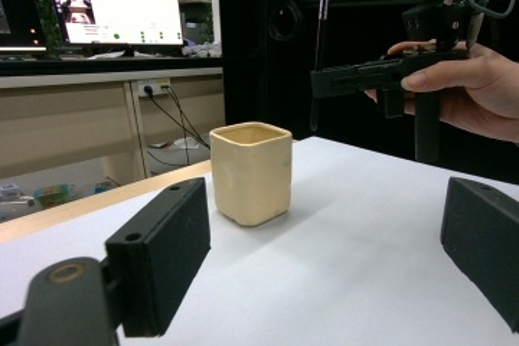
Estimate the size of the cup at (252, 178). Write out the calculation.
True size ≈ 13.7 cm
Opposite edges: (249, 123), (255, 225)
Size in pixels = √((255 - 249)² + (225 - 123)²) = 102 px
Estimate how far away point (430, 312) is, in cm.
27.4
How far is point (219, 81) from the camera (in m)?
1.781
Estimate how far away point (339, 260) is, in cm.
33.4
